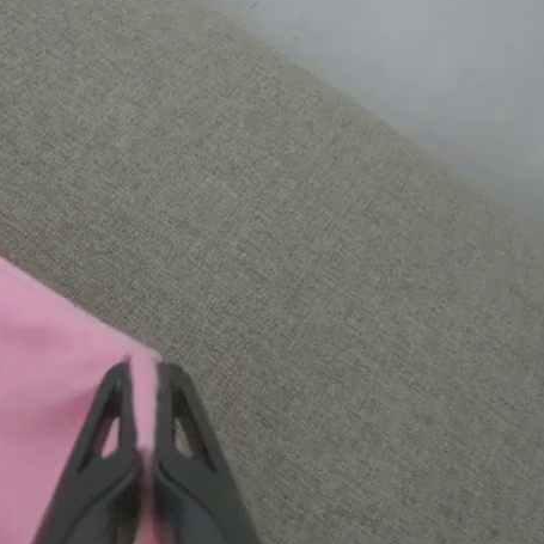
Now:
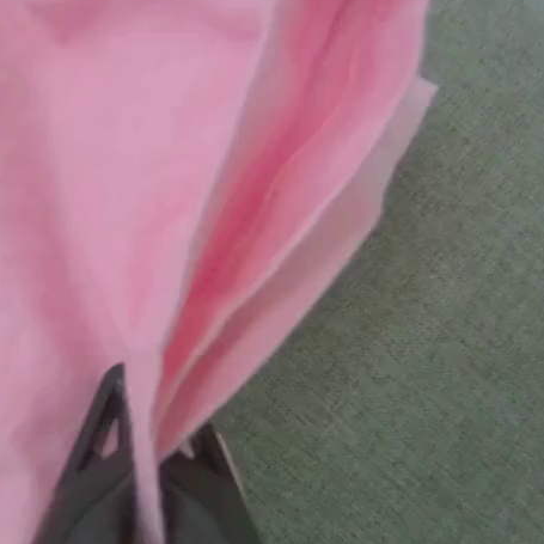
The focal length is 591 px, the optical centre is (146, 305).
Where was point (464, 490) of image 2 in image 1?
[207, 231]
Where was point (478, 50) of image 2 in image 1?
[198, 29]
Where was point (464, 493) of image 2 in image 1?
[207, 232]
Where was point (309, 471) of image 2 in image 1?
[106, 216]
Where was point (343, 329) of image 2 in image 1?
[123, 148]
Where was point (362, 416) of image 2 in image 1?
[138, 191]
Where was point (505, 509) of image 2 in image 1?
[235, 242]
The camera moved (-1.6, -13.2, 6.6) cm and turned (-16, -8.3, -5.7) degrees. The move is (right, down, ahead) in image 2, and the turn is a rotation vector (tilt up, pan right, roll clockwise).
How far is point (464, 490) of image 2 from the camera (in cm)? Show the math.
In image 1: (207, 231)
Lens distortion: small
With the camera's turn undone = (207, 231) rotated by (16, 8.3, 5.7) degrees = (321, 60)
Disparity in y = 60 − 490 = -430 px
Pixels from centre = 60 − 305 = -245 px
Depth = (focal length × move down − pixels from centre × move ahead) ÷ disparity = (591 × (-13.2) − (-245) × 6.6) ÷ (-430) = (-7801.2 − (-1617)) ÷ (-430) = -6184.2 ÷ (-430) = 14.4 cm
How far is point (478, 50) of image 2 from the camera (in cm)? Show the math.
In image 1: (198, 29)
Lens distortion: too large to triangulate
Depth by eye ≈ 17.0 cm
